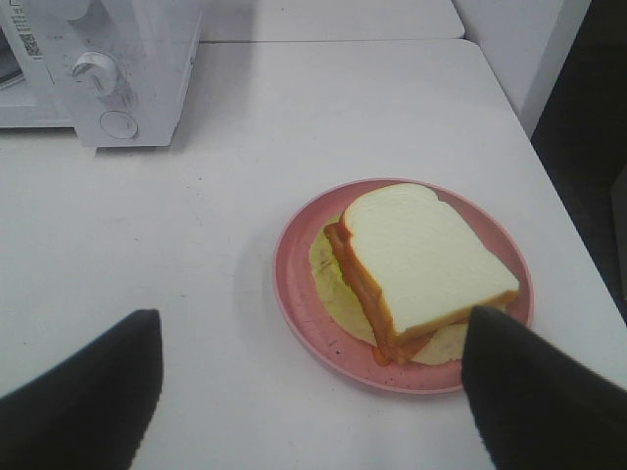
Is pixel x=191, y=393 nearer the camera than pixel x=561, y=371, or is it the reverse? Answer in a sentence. Pretty sure it's pixel x=561, y=371.
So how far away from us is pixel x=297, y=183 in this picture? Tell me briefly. About 0.511 metres from the camera.
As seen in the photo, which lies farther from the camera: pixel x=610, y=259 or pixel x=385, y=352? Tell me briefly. Looks like pixel x=610, y=259.
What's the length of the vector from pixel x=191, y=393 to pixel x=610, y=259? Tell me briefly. Around 1.341 metres.
